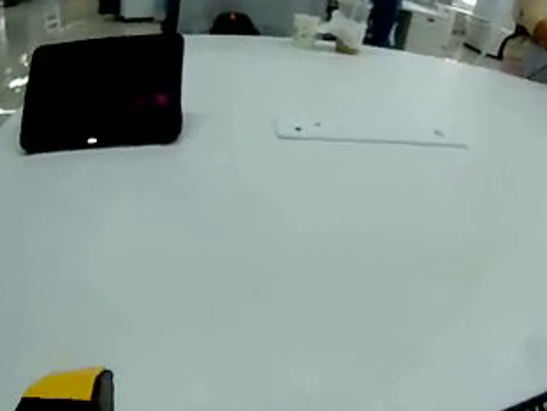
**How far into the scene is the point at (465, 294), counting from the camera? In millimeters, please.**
Close to 292 mm.

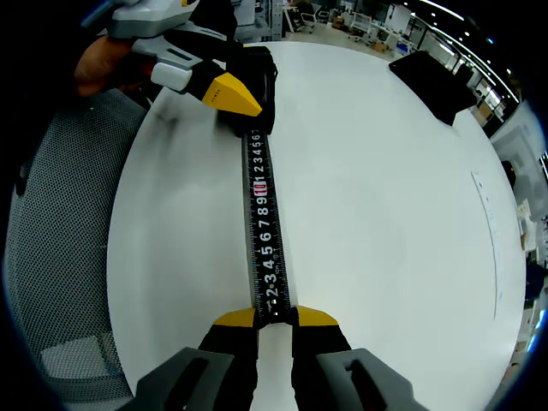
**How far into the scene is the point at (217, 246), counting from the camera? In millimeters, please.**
Close to 144 mm.

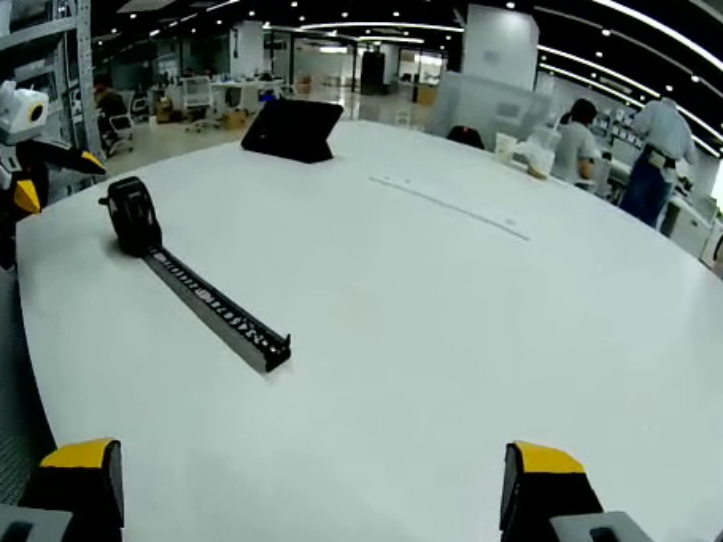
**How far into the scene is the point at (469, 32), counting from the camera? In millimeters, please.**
Close to 3446 mm.

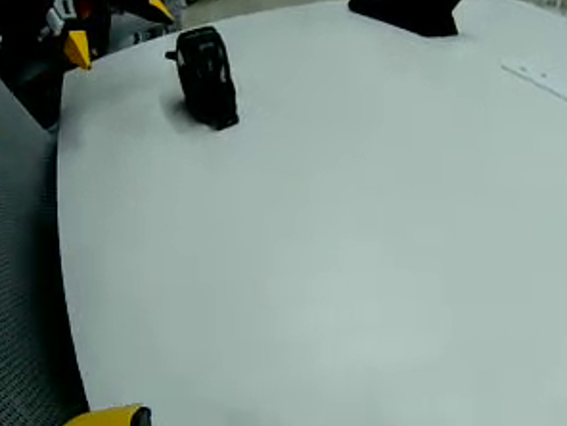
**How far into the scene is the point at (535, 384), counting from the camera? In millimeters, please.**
Close to 171 mm.

